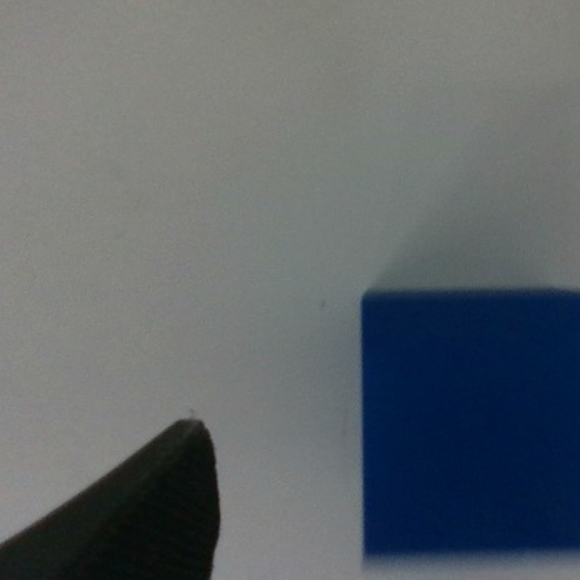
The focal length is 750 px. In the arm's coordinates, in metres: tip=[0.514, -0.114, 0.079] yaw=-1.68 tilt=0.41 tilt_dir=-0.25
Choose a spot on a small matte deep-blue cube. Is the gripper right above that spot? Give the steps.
Small matte deep-blue cube: at (489, 360)
Going straight down, the gripper lands at: (429, 463)
Gap right in the image ~ 0.011 m
Gap up in the image ~ 0.018 m
Image right, in the arm's axes = (cos(yaw), sin(yaw)) = (cos(-1.68), sin(-1.68)) = (-0.109, -0.994)
Image up, in the arm's axes = (-sin(yaw), cos(yaw)) = (0.994, -0.109)
Move = gap right * image right + gap up * image up = 0.011 * (-0.109, -0.994) + 0.018 * (0.994, -0.109) = (0.017, -0.013) m
New position = tip + move = (0.514, -0.114) + (0.017, -0.013) = (0.531, -0.127) m
Distance to move = sqrt(0.017**2 + (-0.013)**2) = 0.021 m
Lined up (within 0.02 m)? 0.021 >= 0.02, so no
